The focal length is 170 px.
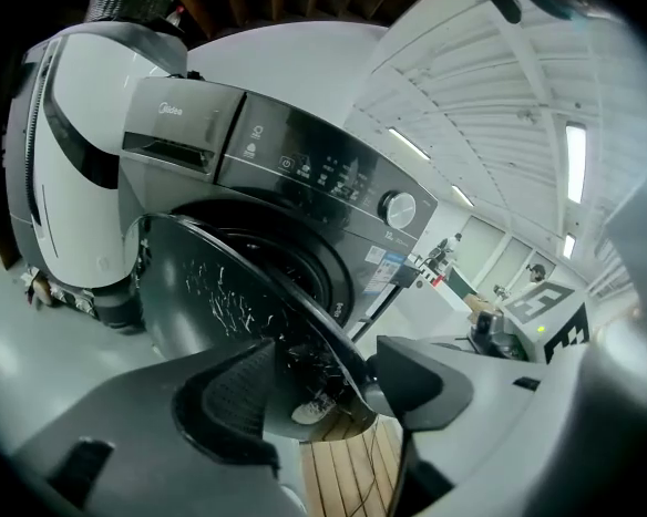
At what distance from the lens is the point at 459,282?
13.656ft

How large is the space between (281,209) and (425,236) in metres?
6.285

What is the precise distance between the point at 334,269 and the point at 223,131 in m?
0.285

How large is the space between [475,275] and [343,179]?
20.265ft

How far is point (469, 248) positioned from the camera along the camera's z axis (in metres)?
4.418

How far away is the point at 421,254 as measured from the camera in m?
5.346

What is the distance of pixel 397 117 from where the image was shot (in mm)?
2603

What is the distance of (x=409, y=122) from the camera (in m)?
2.526

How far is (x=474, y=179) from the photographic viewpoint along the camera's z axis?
9.650 ft

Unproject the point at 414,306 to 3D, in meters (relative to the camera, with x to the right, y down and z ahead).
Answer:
(1.268, 0.667, 2.113)

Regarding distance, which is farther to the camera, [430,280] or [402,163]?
[402,163]

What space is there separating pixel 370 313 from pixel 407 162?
5000 mm

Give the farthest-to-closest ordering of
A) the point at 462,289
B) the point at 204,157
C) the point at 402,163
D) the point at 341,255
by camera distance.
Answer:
the point at 402,163 > the point at 462,289 > the point at 341,255 > the point at 204,157

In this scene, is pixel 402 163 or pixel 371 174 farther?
pixel 402 163

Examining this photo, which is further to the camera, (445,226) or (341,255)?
(445,226)

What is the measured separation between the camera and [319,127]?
0.192 metres

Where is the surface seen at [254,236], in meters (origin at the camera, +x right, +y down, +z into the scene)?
(-0.112, -0.036, 0.259)

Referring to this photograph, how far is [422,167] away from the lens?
4036 millimetres

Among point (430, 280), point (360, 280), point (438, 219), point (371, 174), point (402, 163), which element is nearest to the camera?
point (371, 174)

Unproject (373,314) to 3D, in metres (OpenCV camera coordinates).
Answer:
(0.381, 0.431, 1.207)

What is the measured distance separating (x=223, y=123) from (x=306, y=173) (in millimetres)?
132

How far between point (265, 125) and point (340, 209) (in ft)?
0.529

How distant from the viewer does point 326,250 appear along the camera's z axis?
293 millimetres
